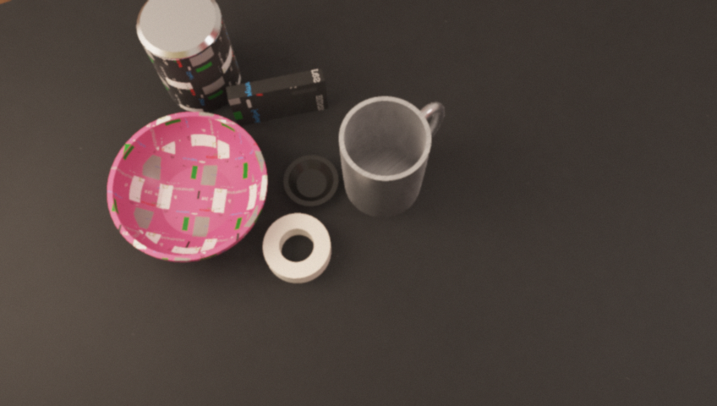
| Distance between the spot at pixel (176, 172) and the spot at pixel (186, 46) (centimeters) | 13 |
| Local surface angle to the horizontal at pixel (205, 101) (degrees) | 90 |
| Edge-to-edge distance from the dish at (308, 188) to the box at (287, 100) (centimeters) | 5 |
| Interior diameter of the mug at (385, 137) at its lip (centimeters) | 7 |
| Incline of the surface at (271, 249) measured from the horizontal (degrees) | 0 |
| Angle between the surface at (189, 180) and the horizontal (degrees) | 0 |
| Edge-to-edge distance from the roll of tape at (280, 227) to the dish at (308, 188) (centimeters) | 1 |
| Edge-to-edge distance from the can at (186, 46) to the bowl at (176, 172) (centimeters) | 2 |
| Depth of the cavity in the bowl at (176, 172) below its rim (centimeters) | 4 |
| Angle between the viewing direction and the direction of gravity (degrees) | 20 |
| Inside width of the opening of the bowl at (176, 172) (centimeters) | 13 |
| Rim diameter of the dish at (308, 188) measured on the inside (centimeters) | 4 |
